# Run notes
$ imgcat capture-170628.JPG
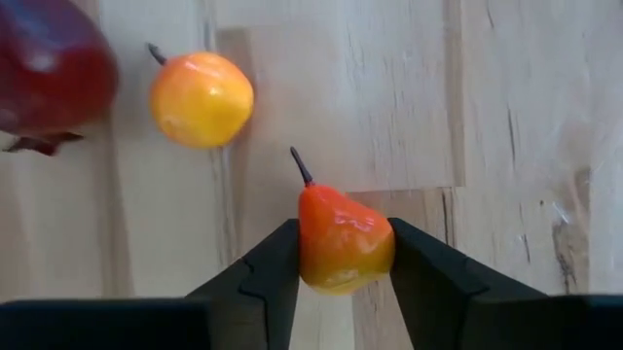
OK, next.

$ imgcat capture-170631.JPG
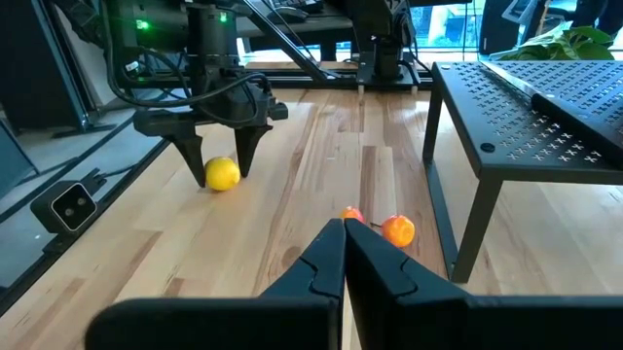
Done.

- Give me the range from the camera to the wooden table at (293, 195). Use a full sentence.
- From the viewpoint of this photo, the wooden table at (293, 195) is 39.9 centimeters away.
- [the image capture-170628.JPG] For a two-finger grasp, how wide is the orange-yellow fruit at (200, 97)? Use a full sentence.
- To fit around the orange-yellow fruit at (200, 97), the fingers should spread 3.1 centimeters.
